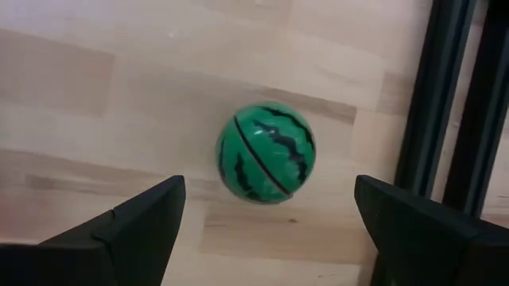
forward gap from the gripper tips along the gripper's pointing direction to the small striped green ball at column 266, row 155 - 1.1 in
